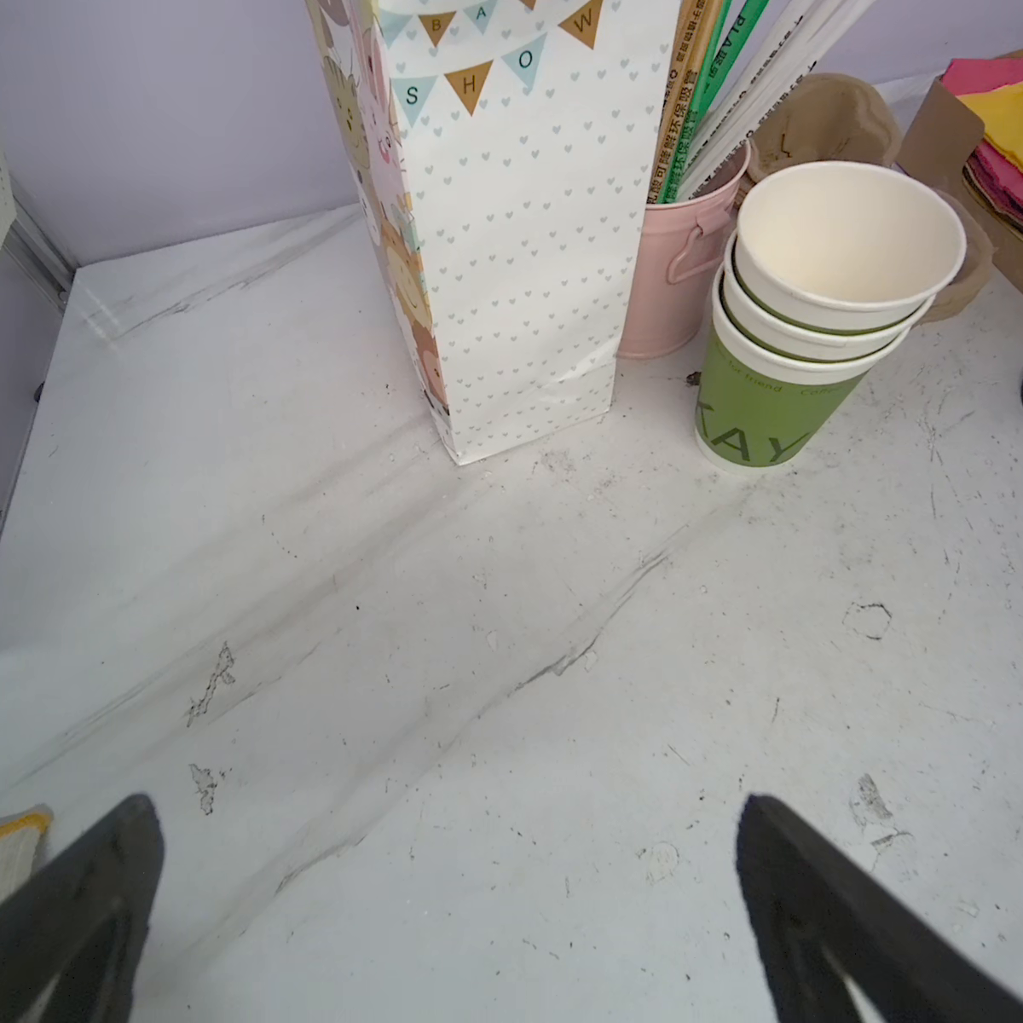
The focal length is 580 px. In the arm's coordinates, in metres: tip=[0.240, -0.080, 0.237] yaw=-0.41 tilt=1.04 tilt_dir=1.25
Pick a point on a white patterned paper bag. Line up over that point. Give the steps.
White patterned paper bag: at (496, 104)
Going straight down, the gripper lands at: (516, 878)
Gap right in the picture ≈ 0.018 m (measured in the arm's xy plane; from this camera angle, the point appears left of the landing spot)
Gap up in the picture ≈ 0.229 m
Picture right, in the arm's axes = (cos(yaw), sin(yaw)) = (cos(-0.41), sin(-0.41)) = (0.917, -0.399)
Picture up, in the arm's axes = (-sin(yaw), cos(yaw)) = (0.399, 0.917)
Move = gap right × picture right + gap up × picture up = 0.018 × (0.917, -0.399) + 0.229 × (0.399, 0.917) = (0.108, 0.203) m
Goal = tip + move = (0.240, -0.080) + (0.108, 0.203) = (0.348, 0.123) m
Length of the move = √(0.108² + 0.203²) = 0.230 m
Lined up before the move (within 0.02 m)? 0.230 ≥ 0.02, so no
